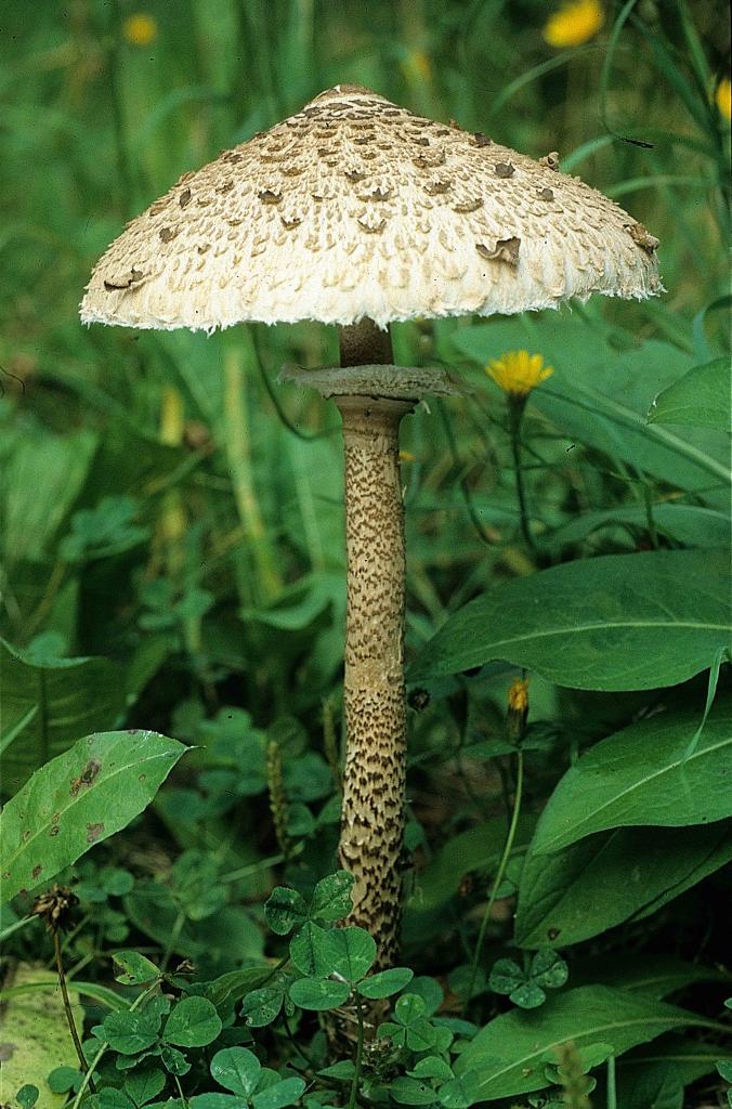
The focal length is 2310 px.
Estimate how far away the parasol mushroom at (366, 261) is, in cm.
62.3
